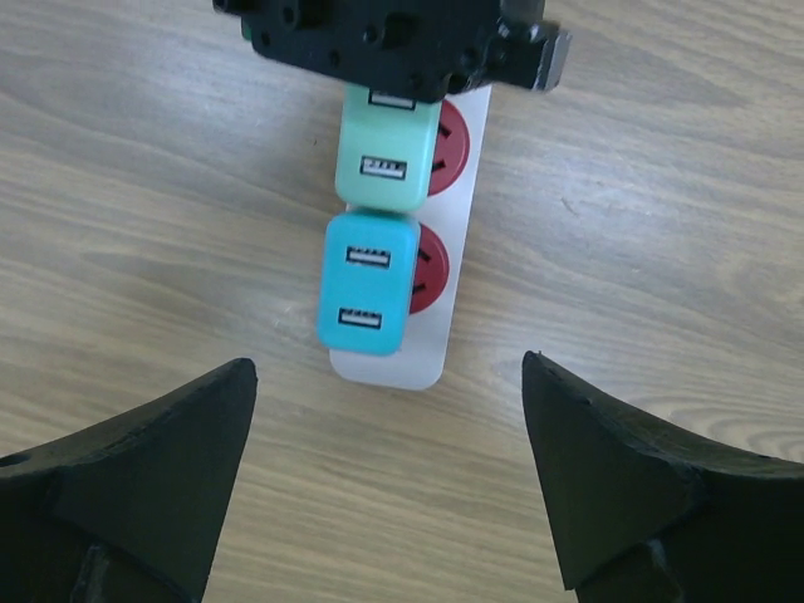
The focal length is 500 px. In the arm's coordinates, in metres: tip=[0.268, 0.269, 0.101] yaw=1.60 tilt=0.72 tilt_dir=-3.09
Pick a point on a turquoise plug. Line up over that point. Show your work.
Turquoise plug: pixel (368, 295)
Spot straight below the gripper: (387, 369)
Offset right in the image ≈ -0.004 m
Offset up in the image ≈ 0.022 m
Image right, in the arm's axes = (cos(yaw), sin(yaw)) = (cos(1.60), sin(1.60)) = (-0.029, 1.000)
Image up, in the arm's axes = (-sin(yaw), cos(yaw)) = (-1.000, -0.029)
Move = offset right × image right + offset up × image up = -0.004 × (-0.029, 1.000) + 0.022 × (-1.000, -0.029) = (-0.022, -0.005) m
New position = tip + move = (0.268, 0.269) + (-0.022, -0.005) = (0.246, 0.264) m
Distance to move = √((-0.022)² + (-0.005)²) = 0.023 m
Lined up before the move (within 0.02 m)? 0.023 ≥ 0.02, so no
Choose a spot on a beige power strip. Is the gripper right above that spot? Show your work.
Beige power strip: pixel (459, 239)
Spot straight below the gripper: (387, 369)
Offset right in the image ≈ 0.025 m
Offset up in the image ≈ 0.037 m
Image right, in the arm's axes = (cos(yaw), sin(yaw)) = (cos(1.60), sin(1.60)) = (-0.029, 1.000)
Image up, in the arm's axes = (-sin(yaw), cos(yaw)) = (-1.000, -0.029)
Move = offset right × image right + offset up × image up = 0.025 × (-0.029, 1.000) + 0.037 × (-1.000, -0.029) = (-0.038, 0.024) m
New position = tip + move = (0.268, 0.269) + (-0.038, 0.024) = (0.230, 0.293) m
Distance to move = √((-0.038)² + 0.024²) = 0.045 m
Lined up (within 0.02 m)? 0.045 ≥ 0.02, so no
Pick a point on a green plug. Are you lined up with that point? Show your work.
Green plug: pixel (383, 157)
Spot straight below the gripper: (387, 369)
Offset right in the image ≈ 0.002 m
Offset up in the image ≈ 0.060 m
Image right, in the arm's axes = (cos(yaw), sin(yaw)) = (cos(1.60), sin(1.60)) = (-0.029, 1.000)
Image up, in the arm's axes = (-sin(yaw), cos(yaw)) = (-1.000, -0.029)
Move = offset right × image right + offset up × image up = 0.002 × (-0.029, 1.000) + 0.060 × (-1.000, -0.029) = (-0.060, 0.000) m
New position = tip + move = (0.268, 0.269) + (-0.060, 0.000) = (0.208, 0.269) m
Distance to move = √((-0.060)² + 0.000²) = 0.060 m
Lined up (within 0.02 m)? 0.060 ≥ 0.02, so no
